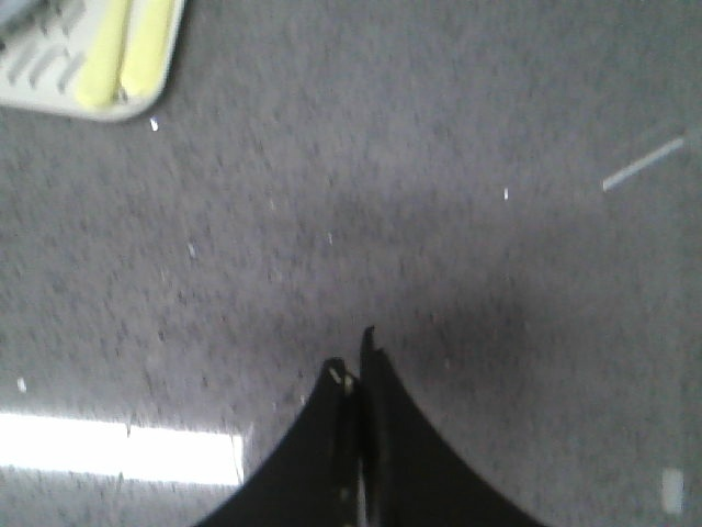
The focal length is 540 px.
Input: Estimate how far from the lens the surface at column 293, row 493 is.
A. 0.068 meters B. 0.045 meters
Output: A
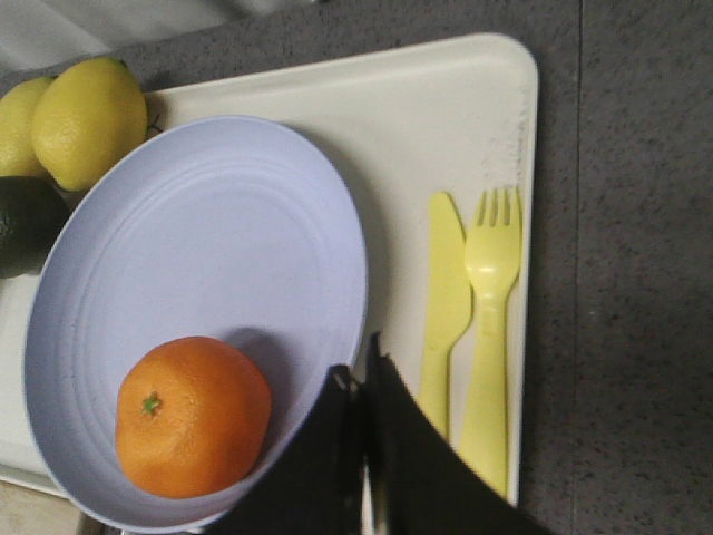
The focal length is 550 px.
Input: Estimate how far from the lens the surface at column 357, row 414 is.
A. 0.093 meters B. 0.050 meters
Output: A
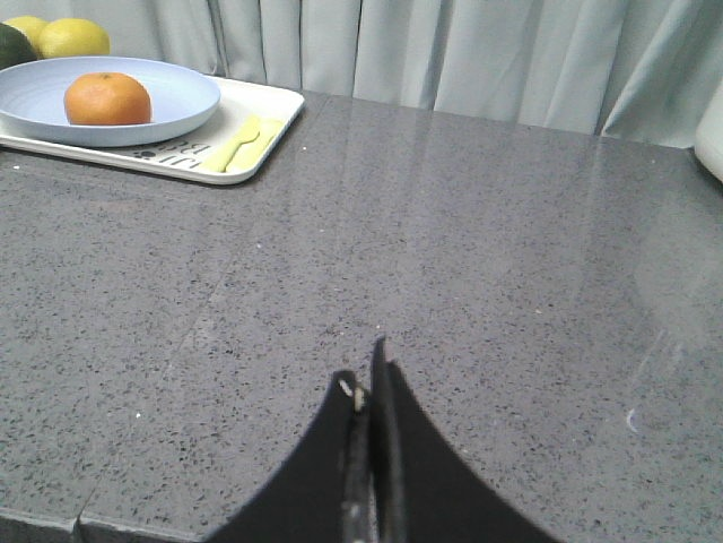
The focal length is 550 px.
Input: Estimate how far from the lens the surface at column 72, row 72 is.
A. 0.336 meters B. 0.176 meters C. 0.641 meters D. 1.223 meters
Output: C
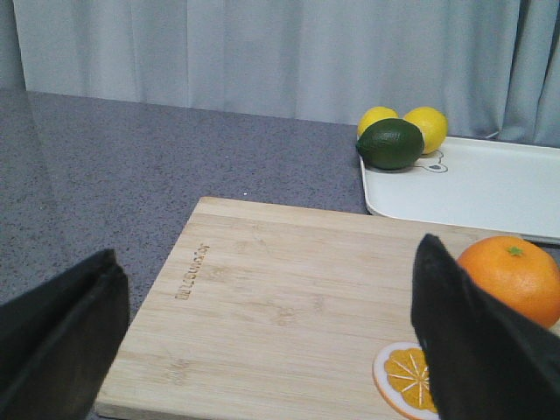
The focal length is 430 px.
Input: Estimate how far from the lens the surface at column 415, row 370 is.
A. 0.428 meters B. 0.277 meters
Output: B
